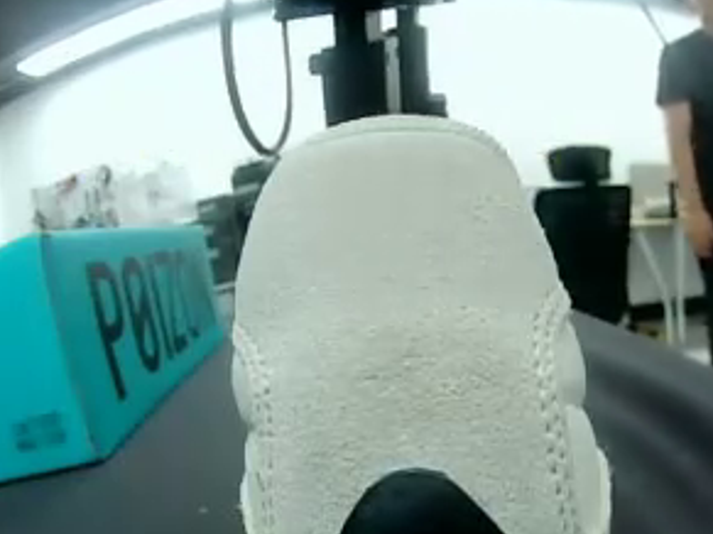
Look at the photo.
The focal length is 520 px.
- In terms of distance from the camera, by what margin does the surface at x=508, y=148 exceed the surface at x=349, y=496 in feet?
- 10.1 ft
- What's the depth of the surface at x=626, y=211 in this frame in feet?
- 6.4 ft
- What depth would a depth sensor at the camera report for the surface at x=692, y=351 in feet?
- 7.9 ft
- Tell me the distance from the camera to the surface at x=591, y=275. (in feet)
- 6.6 ft
